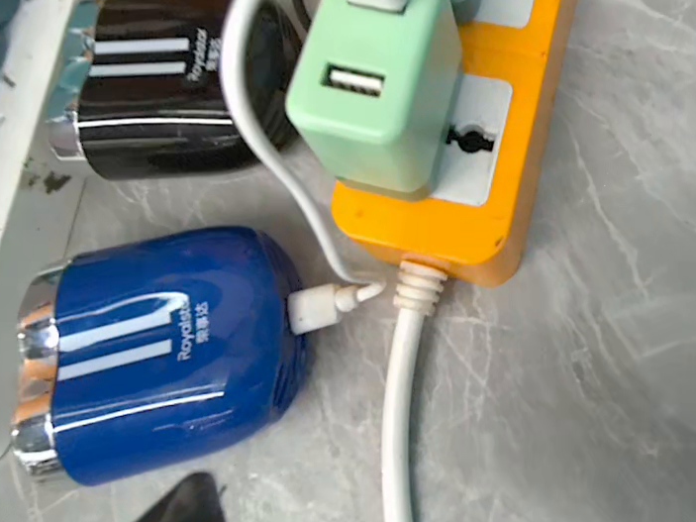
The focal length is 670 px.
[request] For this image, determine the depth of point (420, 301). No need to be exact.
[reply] 19 centimeters
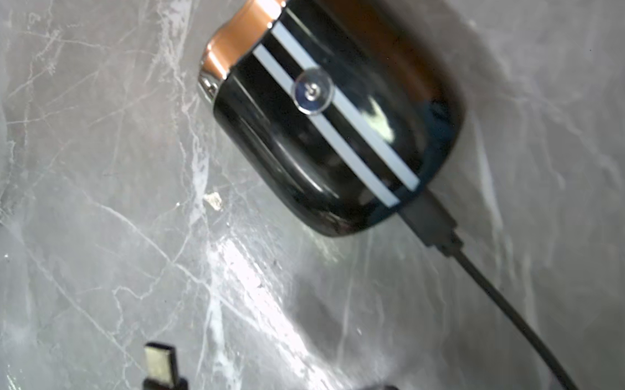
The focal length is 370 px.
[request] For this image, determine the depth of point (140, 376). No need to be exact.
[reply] 15 centimeters
